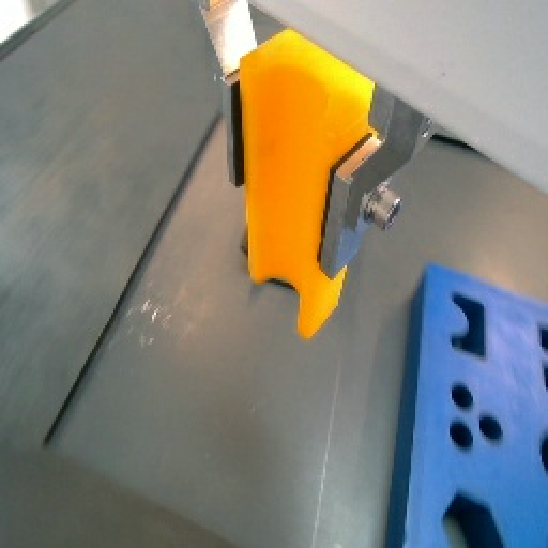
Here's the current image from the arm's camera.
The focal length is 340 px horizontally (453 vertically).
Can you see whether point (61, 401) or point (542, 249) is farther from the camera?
Point (542, 249).

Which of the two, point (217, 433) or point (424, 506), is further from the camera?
Point (217, 433).

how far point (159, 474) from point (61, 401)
Around 4.4 inches.

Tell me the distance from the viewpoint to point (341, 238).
Around 5.1 inches.

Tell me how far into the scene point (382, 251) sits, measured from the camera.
Around 16.8 inches.

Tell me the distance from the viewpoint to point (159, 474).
Around 11.9 inches.

